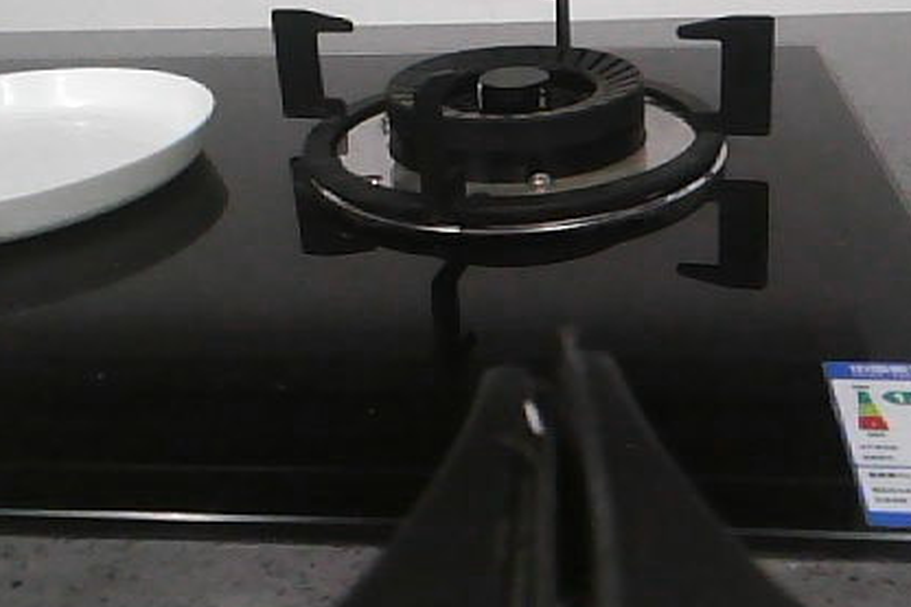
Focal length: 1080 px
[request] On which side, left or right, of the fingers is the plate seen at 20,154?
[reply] Left.
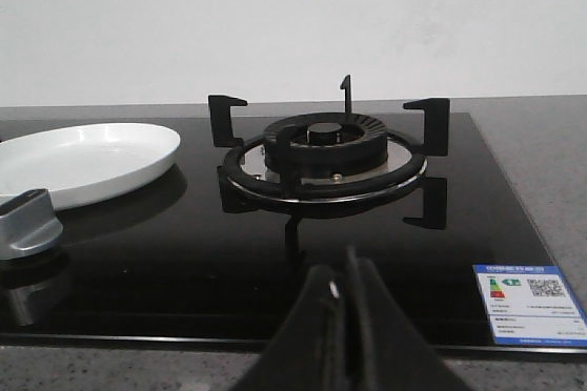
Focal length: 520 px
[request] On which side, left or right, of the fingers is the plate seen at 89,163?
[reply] Left.
